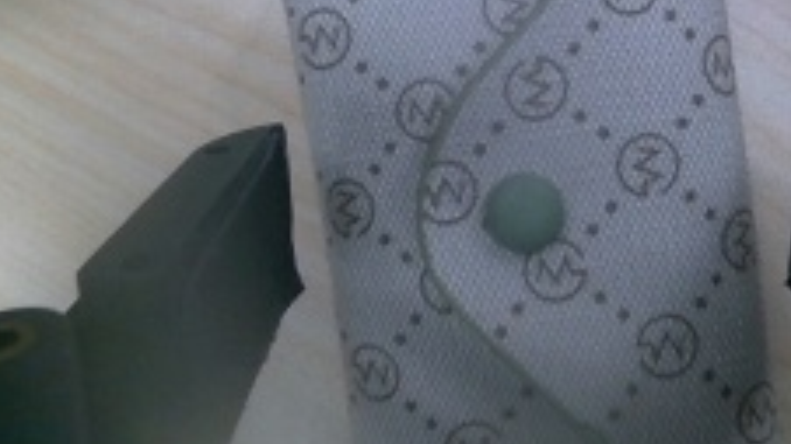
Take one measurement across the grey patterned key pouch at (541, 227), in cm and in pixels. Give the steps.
Real size ≈ 6.0 cm
Edge pixels: (329, 261), (747, 196)
Size in the image = √((747 − 329)² + (261 − 196)²) = 423 px
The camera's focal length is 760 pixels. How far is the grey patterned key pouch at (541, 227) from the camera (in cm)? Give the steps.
Depth = focal length × real size / size in the image = 760 × 6.0 / 423 = 10.8 cm
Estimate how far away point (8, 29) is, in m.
0.129
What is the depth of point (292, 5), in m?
0.110
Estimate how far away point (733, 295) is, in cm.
10.3
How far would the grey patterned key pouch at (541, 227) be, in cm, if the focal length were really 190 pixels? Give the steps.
Depth = focal length × real size / size in the image = 190 × 6.0 / 423 = 2.7 cm
